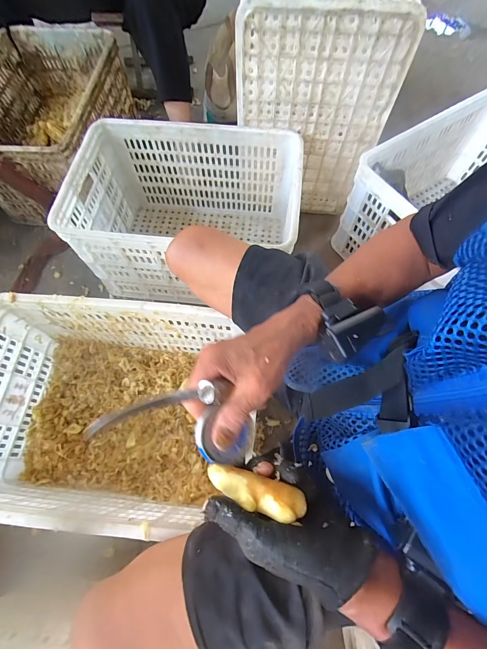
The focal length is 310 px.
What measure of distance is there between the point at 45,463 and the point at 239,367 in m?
0.64

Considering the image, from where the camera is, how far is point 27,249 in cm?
95.2

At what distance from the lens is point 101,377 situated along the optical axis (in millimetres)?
742

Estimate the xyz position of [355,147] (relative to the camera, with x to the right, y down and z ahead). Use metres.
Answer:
(0.277, -0.438, 0.769)

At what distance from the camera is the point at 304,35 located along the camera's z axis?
59.5 cm

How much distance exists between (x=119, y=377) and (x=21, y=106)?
965 millimetres

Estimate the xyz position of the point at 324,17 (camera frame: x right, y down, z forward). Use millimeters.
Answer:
(145, -553, 561)

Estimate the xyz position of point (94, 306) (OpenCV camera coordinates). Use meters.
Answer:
(-0.277, -0.033, 0.576)

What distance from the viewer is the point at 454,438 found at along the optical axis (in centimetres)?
20.4

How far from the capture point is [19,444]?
678mm

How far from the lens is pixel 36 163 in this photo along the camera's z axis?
0.78 meters

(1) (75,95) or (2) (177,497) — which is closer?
(2) (177,497)

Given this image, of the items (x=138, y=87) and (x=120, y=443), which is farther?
(x=138, y=87)

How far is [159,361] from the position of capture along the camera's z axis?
30.09 inches

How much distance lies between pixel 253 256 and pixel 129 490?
0.55 meters

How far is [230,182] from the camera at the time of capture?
0.88 meters

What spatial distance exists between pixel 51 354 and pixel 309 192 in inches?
32.29

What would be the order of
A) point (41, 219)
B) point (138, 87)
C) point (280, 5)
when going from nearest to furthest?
1. point (280, 5)
2. point (41, 219)
3. point (138, 87)

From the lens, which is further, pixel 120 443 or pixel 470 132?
pixel 470 132

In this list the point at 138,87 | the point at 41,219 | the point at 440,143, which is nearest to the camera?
the point at 440,143

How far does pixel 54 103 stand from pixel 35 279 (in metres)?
0.65

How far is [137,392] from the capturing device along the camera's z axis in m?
0.73

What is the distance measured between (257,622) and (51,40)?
146.7 cm
